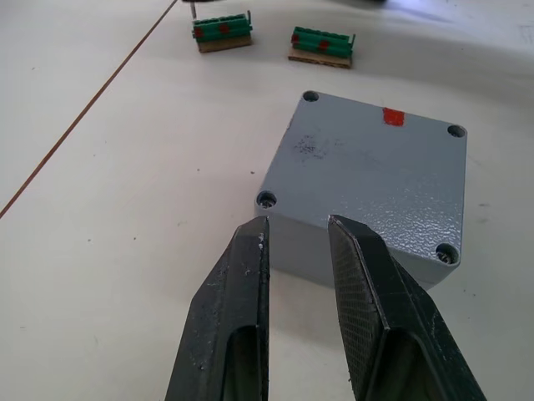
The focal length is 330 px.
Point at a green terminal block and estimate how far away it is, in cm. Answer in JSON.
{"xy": [225, 32], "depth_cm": 25.4}
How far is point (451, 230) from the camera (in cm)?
11.5
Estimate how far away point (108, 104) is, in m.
0.236
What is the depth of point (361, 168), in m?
0.131
